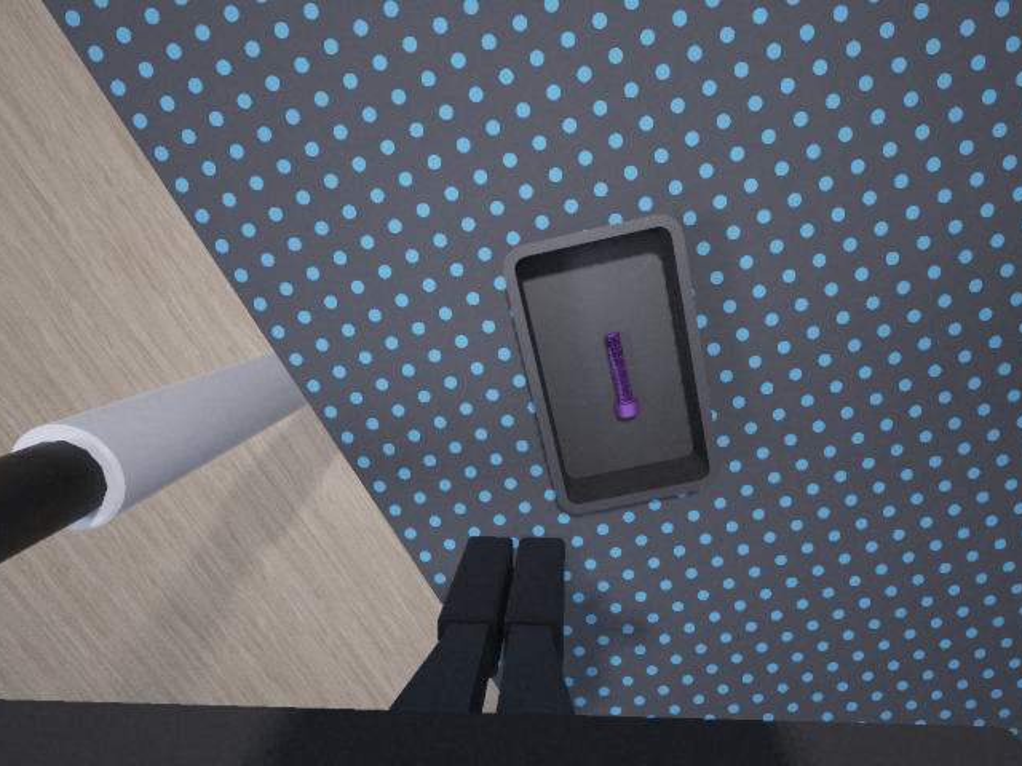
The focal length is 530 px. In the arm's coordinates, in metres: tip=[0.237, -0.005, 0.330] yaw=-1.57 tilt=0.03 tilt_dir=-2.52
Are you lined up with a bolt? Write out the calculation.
Bolt: at (621, 379)
Spot straight below the gripper: (547, 339)
Gap right in the image ≈ 0.056 m
Gap up in the image ≈ -0.028 m
Image right, in the arm's axes = (cos(yaw), sin(yaw)) = (cos(-1.57), sin(-1.57)) = (0.001, -1.000)
Image up, in the arm's axes = (-sin(yaw), cos(yaw)) = (1.000, 0.001)
Move = gap right × image right + gap up × image up = 0.056 × (0.001, -1.000) + (-0.028) × (1.000, 0.001) = (-0.028, -0.056) m
New position = tip + move = (0.237, -0.005) + (-0.028, -0.056) = (0.209, -0.061) m
Length of the move = √((-0.028)² + (-0.056)²) = 0.063 m
Lined up (within 0.02 m)? 0.063 ≥ 0.02, so no
